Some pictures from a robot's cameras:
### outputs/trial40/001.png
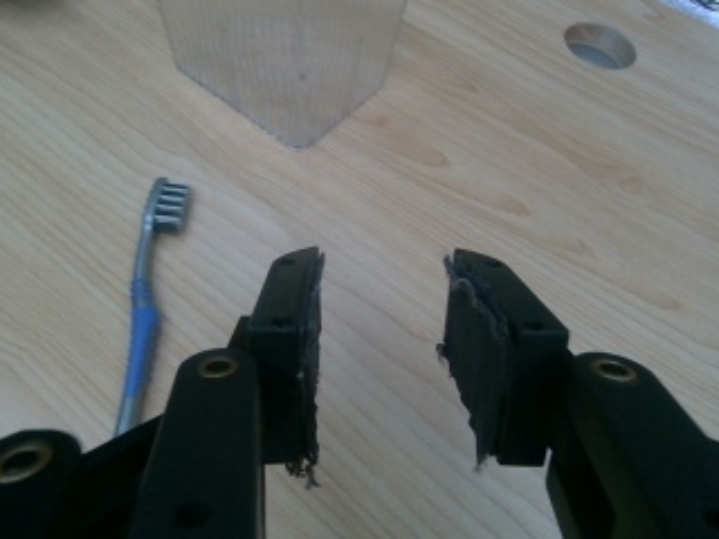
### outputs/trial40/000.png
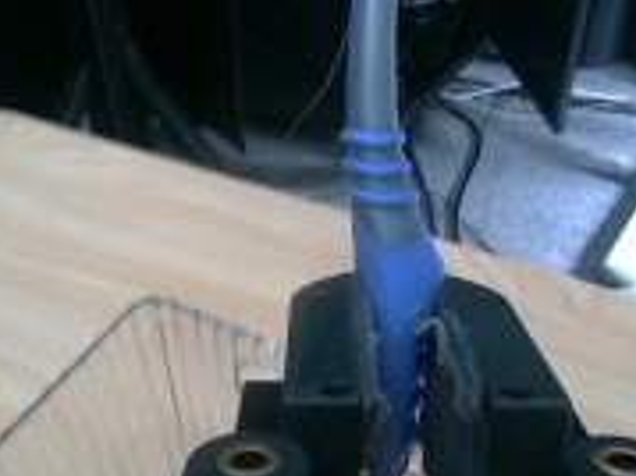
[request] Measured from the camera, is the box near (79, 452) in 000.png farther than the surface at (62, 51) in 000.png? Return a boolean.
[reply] false
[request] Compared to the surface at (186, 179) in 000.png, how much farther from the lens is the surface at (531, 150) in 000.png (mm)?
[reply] approx. 1261 millimeters
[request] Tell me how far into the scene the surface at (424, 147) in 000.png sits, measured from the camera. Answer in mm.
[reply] approx. 1765 millimeters
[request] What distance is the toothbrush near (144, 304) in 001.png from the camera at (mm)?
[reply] approx. 196 millimeters
